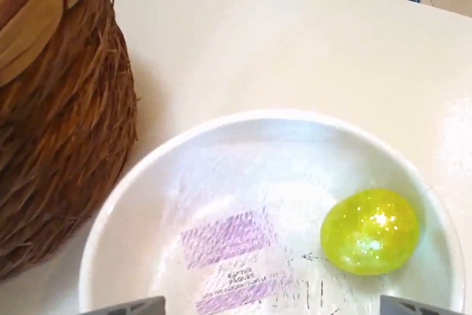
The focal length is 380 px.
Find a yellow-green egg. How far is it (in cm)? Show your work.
Location: (370, 231)
Endpoints: (324, 250), (416, 216)
Span in the image = sqrt((416 - 324)^2 + (250 - 216)^2) = 98 px
True span ≈ 3.9 cm
Depth = focal length * true span / span in the image = 380 * 3.9 / 98 = 15.1 cm
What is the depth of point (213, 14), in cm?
30.9
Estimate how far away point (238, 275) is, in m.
0.172
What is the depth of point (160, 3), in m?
0.324
